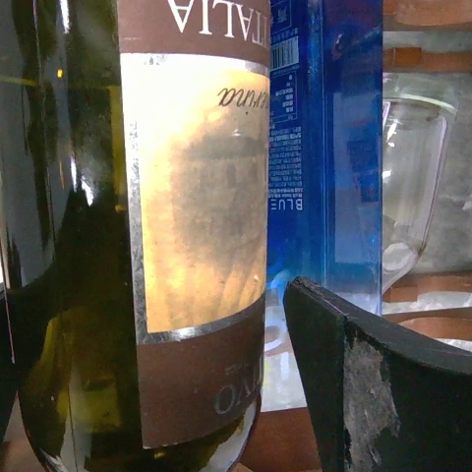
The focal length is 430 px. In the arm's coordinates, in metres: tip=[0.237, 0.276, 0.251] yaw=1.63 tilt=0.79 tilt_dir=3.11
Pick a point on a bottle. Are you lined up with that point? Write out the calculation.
Bottle: pixel (125, 81)
Going straight down, the gripper lands at: (161, 287)
Gap right in the picture ≈ -0.011 m
Gap up in the picture ≈ 0.053 m
Picture right, in the arm's axes = (cos(yaw), sin(yaw)) = (cos(1.63), sin(1.63)) = (-0.059, 0.998)
Picture up, in the arm's axes = (-sin(yaw), cos(yaw)) = (-0.998, -0.059)
Move = gap right * picture right + gap up * picture up = -0.011 * (-0.059, 0.998) + 0.053 * (-0.998, -0.059) = (-0.052, -0.014) m
Goal = tip + move = (0.237, 0.276) + (-0.052, -0.014) = (0.185, 0.262) m
Length of the move = sqrt((-0.052)^2 + (-0.014)^2) = 0.054 m
Lined up (within 0.02 m)? 0.054 >= 0.02, so no
